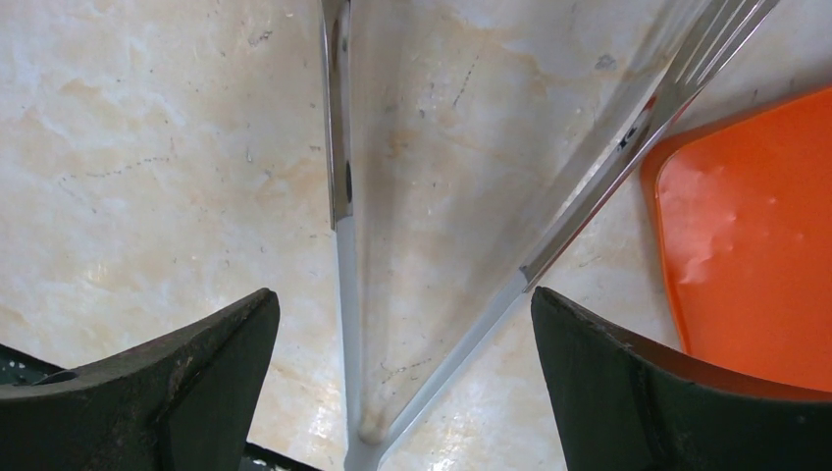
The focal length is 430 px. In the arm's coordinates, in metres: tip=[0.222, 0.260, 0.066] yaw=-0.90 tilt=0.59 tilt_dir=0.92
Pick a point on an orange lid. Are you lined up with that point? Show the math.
Orange lid: pixel (738, 176)
Where the gripper would land: (425, 249)
Offset right in the image ≈ 0.125 m
Offset up in the image ≈ 0.039 m
Image right, in the arm's axes = (cos(yaw), sin(yaw)) = (cos(-0.90), sin(-0.90)) = (0.622, -0.783)
Image up, in the arm's axes = (-sin(yaw), cos(yaw)) = (0.783, 0.622)
Move = offset right · image right + offset up · image up = 0.125 · (0.622, -0.783) + 0.039 · (0.783, 0.622) = (0.108, -0.074) m
Goal = tip + move = (0.222, 0.260) + (0.108, -0.074) = (0.330, 0.186) m
Distance to move = √(0.108² + (-0.074)²) = 0.131 m
Lined up (within 0.02 m)? 0.131 ≥ 0.02, so no
